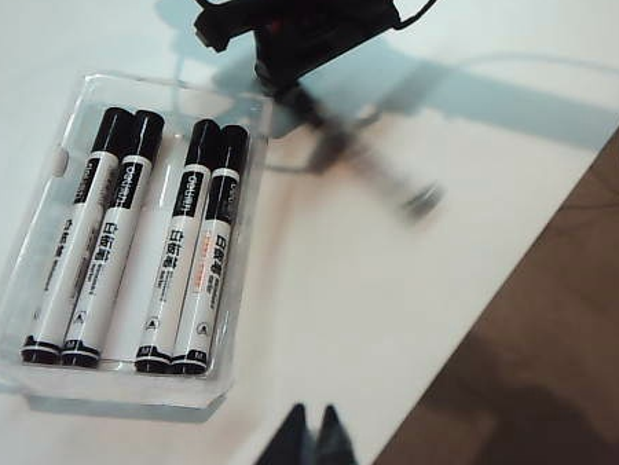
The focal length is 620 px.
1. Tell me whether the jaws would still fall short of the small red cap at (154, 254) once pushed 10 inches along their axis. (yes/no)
No small red cap in view, so I can't say.
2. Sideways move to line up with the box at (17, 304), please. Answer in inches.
6.0 inches left.
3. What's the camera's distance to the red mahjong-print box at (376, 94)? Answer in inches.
I'd need a view that shows the red mahjong-print box, and this one doesn't.
